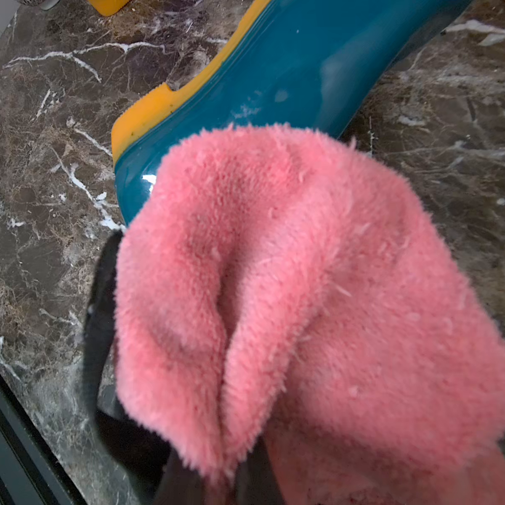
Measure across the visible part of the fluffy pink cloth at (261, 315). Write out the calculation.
True size ~ 10.0 cm
Opposite edges: (116, 315), (487, 315)
Size in pixels = 487 - 116 = 371 px
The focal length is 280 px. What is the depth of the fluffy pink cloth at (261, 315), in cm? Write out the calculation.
Distance from the camera = focal length * true size / size in pixels = 280 * 10.0 / 371 = 7.5 cm
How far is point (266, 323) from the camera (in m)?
0.072
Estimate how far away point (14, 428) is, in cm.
23.9
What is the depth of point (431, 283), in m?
0.076
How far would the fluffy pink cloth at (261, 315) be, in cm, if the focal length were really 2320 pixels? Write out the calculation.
Distance from the camera = focal length * true size / size in pixels = 2320 * 10.0 / 371 = 62.5 cm
